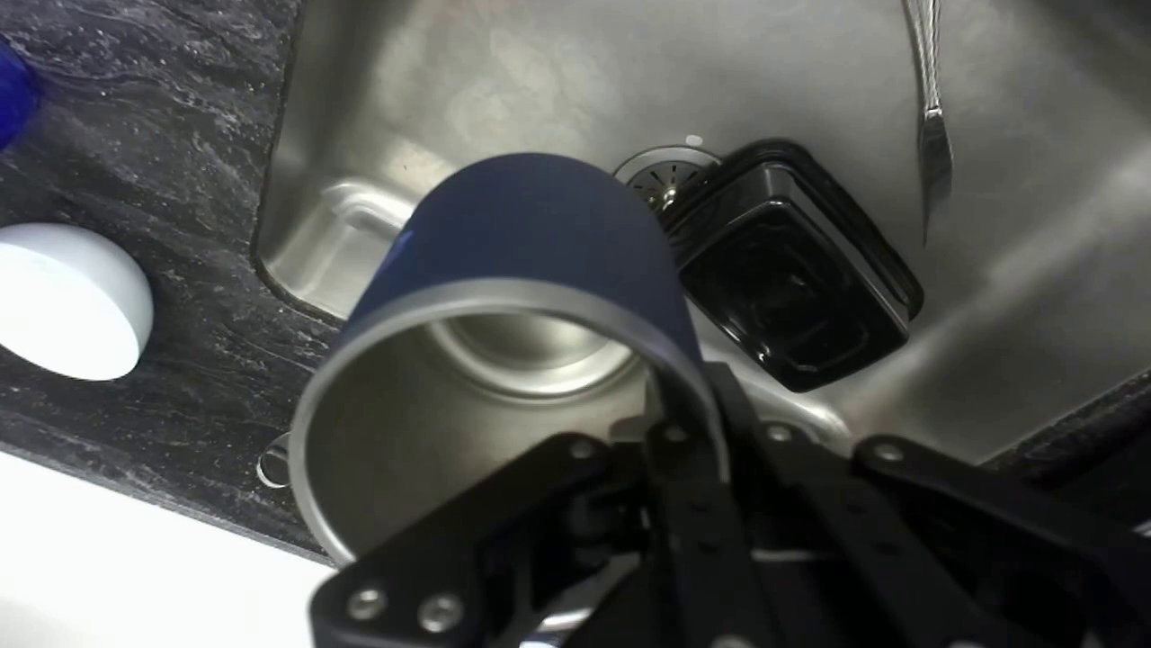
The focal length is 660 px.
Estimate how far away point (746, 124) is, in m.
0.475
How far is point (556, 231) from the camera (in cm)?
14.4
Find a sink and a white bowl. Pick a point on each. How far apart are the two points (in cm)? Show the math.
Sink: pixel (539, 82), depth ≈ 47.4 cm
White bowl: pixel (82, 301), depth ≈ 42.0 cm
Offset across the image ≈ 32.9 cm
Depth offset = 47.4 - 42.0 = 5.4 cm
Distance = √(offset across the image² + depth offset²) = √(32.9² + 5.4²) = 33.3 cm
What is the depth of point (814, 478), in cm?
11.0
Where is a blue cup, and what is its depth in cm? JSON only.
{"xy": [539, 226], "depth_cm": 14.5}
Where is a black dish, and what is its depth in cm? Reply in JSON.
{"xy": [796, 288], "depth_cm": 51.5}
